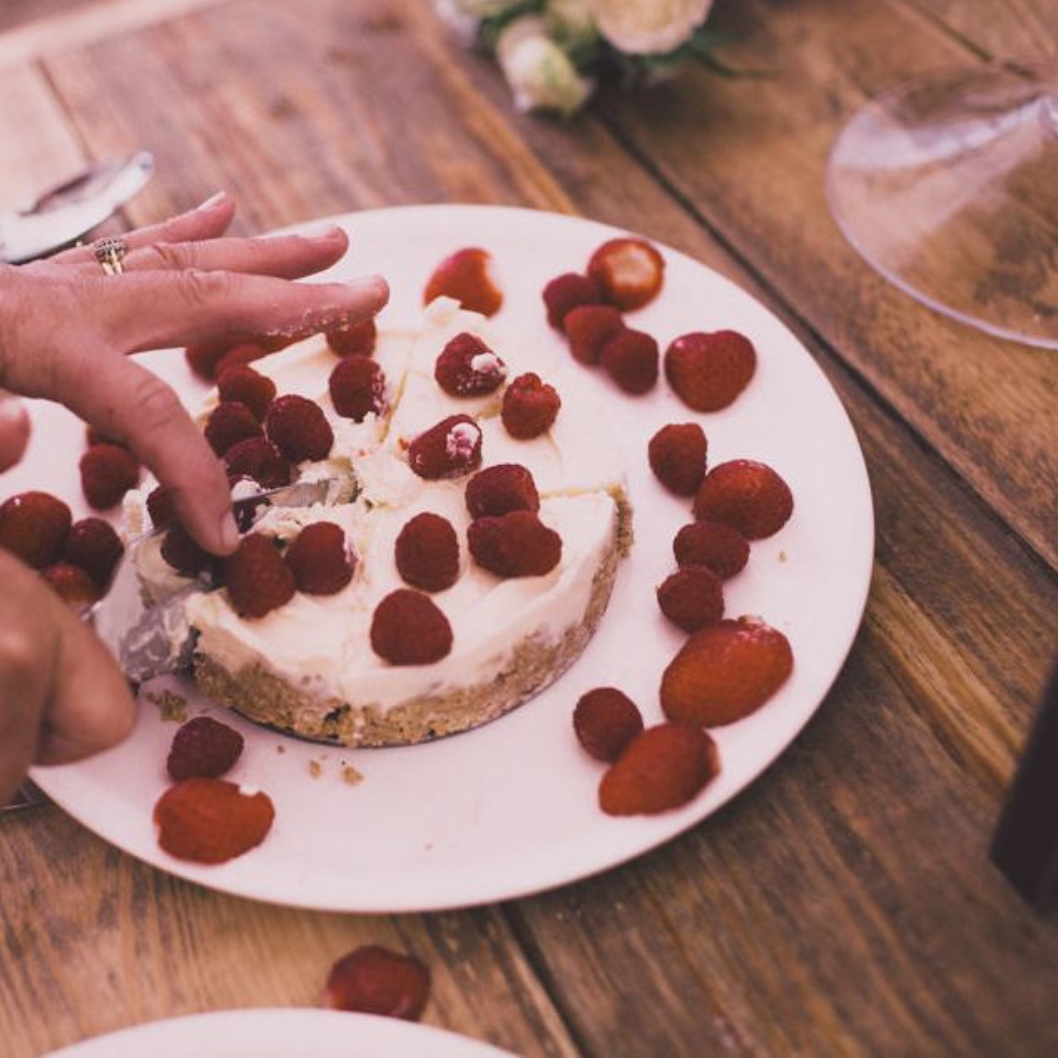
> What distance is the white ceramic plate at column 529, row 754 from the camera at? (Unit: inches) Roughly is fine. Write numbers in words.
Twenty-two inches
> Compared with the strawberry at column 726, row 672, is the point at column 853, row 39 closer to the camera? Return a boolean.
False
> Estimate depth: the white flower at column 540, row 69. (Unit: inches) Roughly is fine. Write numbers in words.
Thirty-one inches
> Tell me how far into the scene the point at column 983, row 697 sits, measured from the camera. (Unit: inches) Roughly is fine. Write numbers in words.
Twenty-three inches
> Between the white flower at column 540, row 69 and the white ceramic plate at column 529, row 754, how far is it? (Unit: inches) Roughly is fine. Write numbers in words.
Fourteen inches
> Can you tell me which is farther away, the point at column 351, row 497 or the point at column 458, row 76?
The point at column 458, row 76
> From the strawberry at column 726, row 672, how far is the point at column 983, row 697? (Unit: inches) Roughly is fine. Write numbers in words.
Three inches
